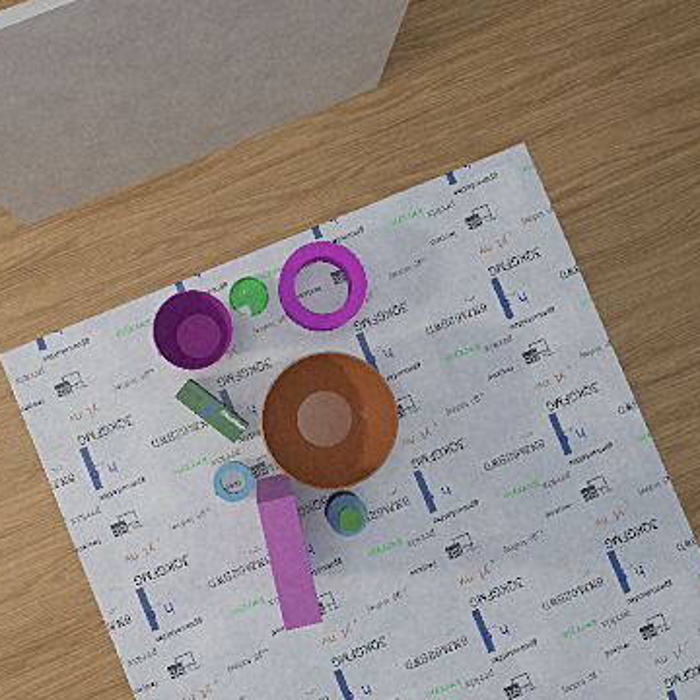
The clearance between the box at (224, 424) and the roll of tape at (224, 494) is 27 mm.
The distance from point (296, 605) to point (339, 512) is 190 mm.
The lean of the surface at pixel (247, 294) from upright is 89 degrees.
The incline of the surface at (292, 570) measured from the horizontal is 0 degrees.
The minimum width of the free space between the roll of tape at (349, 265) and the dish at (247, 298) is 13 mm.
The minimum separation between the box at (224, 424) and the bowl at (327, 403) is 16 mm.
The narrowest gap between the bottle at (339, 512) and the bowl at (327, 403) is 10 mm.
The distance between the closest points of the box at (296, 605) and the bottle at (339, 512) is 38 mm.
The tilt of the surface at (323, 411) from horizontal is 0 degrees.
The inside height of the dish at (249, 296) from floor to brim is 7 mm.
